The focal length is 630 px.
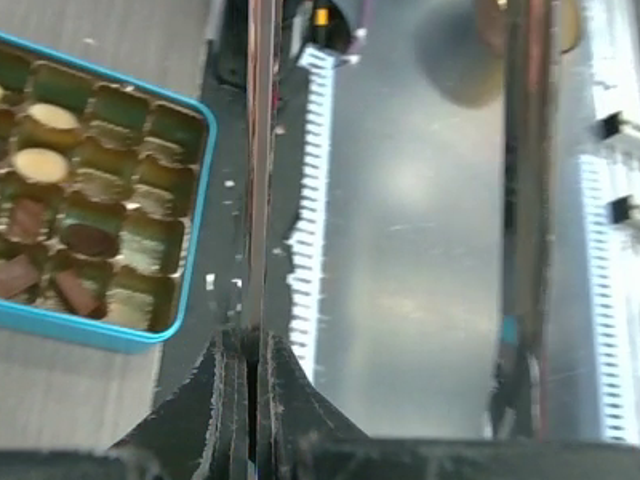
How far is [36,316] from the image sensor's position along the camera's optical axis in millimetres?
369

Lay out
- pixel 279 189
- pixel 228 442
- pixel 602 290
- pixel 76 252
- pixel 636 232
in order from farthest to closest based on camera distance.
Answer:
pixel 636 232 → pixel 602 290 → pixel 279 189 → pixel 76 252 → pixel 228 442

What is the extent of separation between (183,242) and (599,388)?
1.565 feet

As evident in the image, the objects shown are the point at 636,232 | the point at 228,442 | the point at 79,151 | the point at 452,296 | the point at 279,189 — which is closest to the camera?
the point at 228,442

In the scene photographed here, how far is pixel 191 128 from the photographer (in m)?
0.48

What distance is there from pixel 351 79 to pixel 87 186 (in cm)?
29.4

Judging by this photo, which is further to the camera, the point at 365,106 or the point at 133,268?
the point at 365,106

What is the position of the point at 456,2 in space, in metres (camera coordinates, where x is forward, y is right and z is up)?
(0.748, 0.155, 0.272)

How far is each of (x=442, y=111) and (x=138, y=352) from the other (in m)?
0.41

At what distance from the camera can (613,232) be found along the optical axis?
0.76 meters

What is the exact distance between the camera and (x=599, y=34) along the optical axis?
2.850ft

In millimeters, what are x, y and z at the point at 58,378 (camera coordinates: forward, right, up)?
(412, -179, -95)

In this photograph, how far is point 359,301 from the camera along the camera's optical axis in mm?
554

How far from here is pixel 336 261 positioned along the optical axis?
556 mm

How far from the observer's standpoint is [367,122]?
0.62 metres

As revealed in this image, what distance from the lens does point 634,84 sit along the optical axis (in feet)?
2.88

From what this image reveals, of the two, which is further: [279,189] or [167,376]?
[279,189]

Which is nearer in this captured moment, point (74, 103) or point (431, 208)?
point (74, 103)

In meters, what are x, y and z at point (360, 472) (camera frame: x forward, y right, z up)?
(0.033, 0.002, -0.012)

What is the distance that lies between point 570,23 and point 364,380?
1.543ft

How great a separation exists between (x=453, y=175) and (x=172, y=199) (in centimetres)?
31.0

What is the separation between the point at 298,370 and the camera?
0.11m

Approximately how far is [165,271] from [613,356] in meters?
0.51
